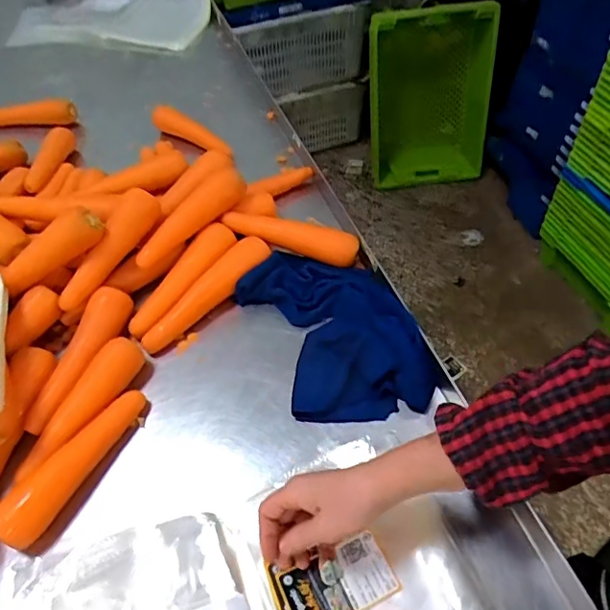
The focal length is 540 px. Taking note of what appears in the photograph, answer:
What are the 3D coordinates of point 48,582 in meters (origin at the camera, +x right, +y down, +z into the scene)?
(-0.243, 0.263, 0.507)

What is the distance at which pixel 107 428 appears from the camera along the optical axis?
0.585m

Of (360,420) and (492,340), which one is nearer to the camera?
(360,420)

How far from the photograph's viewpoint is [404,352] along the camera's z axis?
594mm

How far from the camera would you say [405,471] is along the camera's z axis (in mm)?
429

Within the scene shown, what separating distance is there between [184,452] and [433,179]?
2.452 m

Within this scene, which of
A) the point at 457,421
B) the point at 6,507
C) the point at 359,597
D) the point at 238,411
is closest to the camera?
the point at 457,421

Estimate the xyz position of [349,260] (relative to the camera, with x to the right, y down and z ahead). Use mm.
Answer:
(60, -60, 722)

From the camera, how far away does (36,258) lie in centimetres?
65.7

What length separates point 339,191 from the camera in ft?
8.426

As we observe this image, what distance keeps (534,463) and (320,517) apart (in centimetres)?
17.4

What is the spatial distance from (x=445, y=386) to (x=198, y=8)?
116.6cm

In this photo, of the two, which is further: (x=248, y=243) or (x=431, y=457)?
(x=248, y=243)

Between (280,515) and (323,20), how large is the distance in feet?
7.469

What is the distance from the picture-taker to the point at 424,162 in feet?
9.067

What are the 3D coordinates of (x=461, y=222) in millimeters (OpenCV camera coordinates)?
(685, -358, 2338)

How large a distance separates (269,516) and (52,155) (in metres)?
0.731

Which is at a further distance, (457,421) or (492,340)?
(492,340)

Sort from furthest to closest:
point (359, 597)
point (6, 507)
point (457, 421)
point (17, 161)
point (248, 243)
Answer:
point (17, 161), point (248, 243), point (6, 507), point (359, 597), point (457, 421)

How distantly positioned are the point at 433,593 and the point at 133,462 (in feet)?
1.090

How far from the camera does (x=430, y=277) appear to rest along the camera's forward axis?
6.712 feet

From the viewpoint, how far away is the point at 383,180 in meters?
2.631

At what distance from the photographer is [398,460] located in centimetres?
43.6
